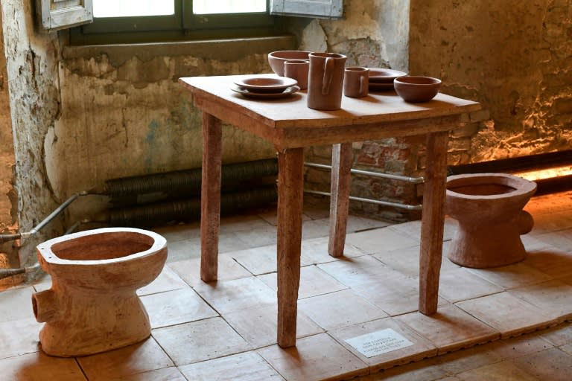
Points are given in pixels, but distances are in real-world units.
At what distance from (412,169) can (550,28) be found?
1.32 m

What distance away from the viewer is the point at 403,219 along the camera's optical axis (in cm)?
484

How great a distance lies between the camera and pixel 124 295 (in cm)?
308

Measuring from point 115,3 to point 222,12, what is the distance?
2.33 ft

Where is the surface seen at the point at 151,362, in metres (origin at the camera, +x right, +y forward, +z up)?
(-0.54, 3.02, -0.70)

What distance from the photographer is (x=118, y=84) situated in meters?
4.70

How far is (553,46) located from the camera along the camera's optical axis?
16.3ft

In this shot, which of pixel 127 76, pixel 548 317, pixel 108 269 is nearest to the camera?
pixel 108 269

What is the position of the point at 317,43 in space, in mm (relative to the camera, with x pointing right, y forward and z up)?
(211, 4996, 980)

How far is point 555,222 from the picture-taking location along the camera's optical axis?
469 centimetres

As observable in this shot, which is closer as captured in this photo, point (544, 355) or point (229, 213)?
point (544, 355)

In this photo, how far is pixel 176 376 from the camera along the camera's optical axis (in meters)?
2.93

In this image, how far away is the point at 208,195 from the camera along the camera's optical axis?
3635 mm

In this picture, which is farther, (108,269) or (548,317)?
(548,317)

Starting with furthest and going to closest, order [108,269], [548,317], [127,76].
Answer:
[127,76]
[548,317]
[108,269]

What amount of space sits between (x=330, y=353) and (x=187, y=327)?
0.66 metres

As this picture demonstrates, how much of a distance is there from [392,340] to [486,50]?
229cm

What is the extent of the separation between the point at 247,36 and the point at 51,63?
1.36 meters

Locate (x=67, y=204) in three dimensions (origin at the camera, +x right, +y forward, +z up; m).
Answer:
(-1.31, 4.48, -0.08)

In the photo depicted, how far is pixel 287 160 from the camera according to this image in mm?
2898

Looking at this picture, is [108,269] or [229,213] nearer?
[108,269]

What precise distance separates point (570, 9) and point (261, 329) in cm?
315

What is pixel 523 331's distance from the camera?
11.1 feet
